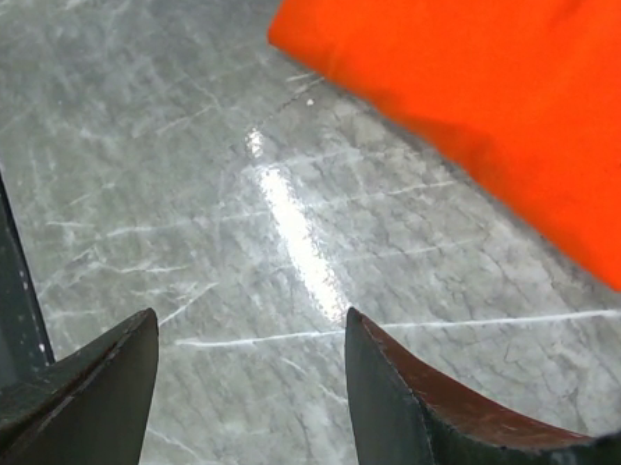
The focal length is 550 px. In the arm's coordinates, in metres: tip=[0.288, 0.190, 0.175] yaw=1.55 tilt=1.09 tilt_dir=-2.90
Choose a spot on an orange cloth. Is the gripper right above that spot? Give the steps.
Orange cloth: at (533, 50)
Going straight down, the gripper lands at: (396, 333)
Error right in the picture ≈ 0.076 m
Error up in the picture ≈ 0.136 m
Picture right, in the arm's axes = (cos(yaw), sin(yaw)) = (cos(1.55), sin(1.55)) = (0.021, 1.000)
Picture up, in the arm's axes = (-sin(yaw), cos(yaw)) = (-1.000, 0.021)
Move = error right * picture right + error up * picture up = 0.076 * (0.021, 1.000) + 0.136 * (-1.000, 0.021) = (-0.134, 0.079) m
New position = tip + move = (0.288, 0.190) + (-0.134, 0.079) = (0.154, 0.269) m
Length of the move = sqrt((-0.134)^2 + 0.079^2) = 0.156 m
Lined up (within 0.02 m)? 0.156 >= 0.02, so no
